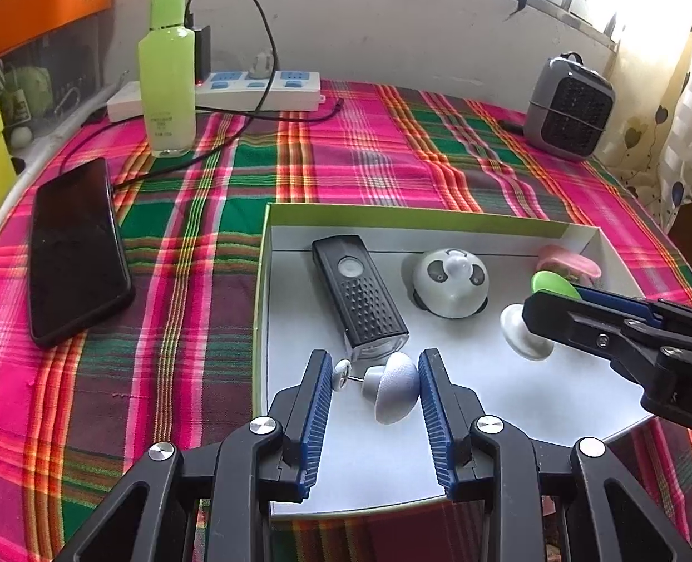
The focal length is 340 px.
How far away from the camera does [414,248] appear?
206 mm

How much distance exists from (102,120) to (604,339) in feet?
1.62

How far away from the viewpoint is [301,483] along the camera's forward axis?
6.8 cm

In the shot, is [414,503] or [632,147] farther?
[632,147]

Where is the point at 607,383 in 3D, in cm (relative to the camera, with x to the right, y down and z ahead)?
(16.2, 6.6, 16.2)

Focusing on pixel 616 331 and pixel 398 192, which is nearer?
pixel 616 331

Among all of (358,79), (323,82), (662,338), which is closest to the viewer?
(662,338)

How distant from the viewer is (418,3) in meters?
0.40

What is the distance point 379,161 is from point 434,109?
19.4 centimetres

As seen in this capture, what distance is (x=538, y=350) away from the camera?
130mm

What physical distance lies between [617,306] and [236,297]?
0.631 feet

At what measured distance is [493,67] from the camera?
485 millimetres

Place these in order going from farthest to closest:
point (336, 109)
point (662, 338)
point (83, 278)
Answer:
point (336, 109)
point (83, 278)
point (662, 338)

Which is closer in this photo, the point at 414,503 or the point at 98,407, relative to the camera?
the point at 414,503

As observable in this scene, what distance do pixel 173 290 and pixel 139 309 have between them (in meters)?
0.02

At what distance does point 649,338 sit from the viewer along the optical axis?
76 millimetres

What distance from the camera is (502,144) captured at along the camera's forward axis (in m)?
0.36

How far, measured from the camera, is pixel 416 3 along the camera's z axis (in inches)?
15.68

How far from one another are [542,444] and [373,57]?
0.57 metres

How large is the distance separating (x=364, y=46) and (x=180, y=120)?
0.36 metres

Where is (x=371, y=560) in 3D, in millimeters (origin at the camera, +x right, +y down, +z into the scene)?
(7, 112, 103)

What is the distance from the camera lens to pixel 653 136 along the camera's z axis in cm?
46.5

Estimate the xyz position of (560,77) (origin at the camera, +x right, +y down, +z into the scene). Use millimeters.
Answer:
(251, -243, 295)
